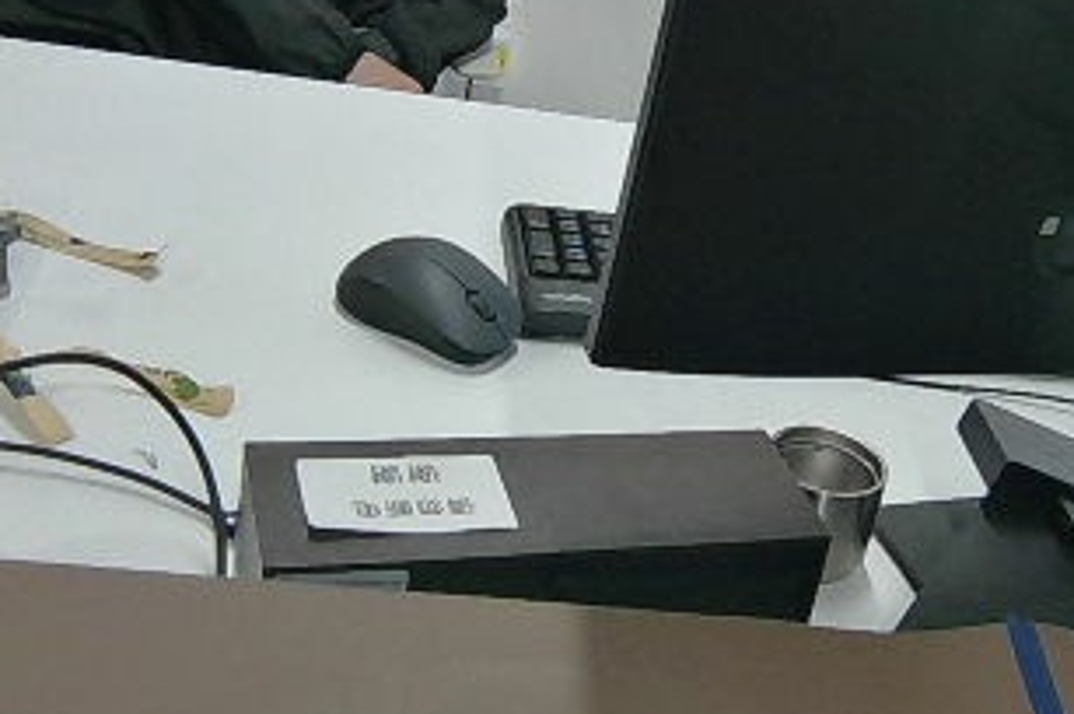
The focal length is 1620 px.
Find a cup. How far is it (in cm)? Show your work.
Location: (844, 474)
Endpoints: (819, 427), (863, 549)
Size in pixels = √((863 - 819)² + (549 - 427)²) = 130 px
Real size ≈ 6.1 cm
Distance from the camera = focal length · real size / size in pixels = 1620 · 6.1 / 130 = 76.0 cm
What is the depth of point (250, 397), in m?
0.789
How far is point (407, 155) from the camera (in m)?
1.072
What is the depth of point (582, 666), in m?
0.508
